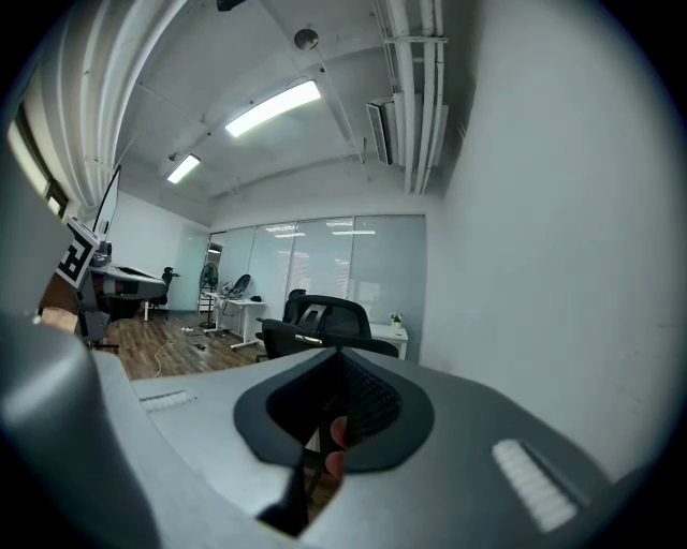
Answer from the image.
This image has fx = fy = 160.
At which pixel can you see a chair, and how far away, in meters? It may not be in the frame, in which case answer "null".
x=322, y=323, 0.49 metres
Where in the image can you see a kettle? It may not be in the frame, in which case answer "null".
null
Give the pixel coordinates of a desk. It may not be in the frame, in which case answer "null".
x=384, y=334
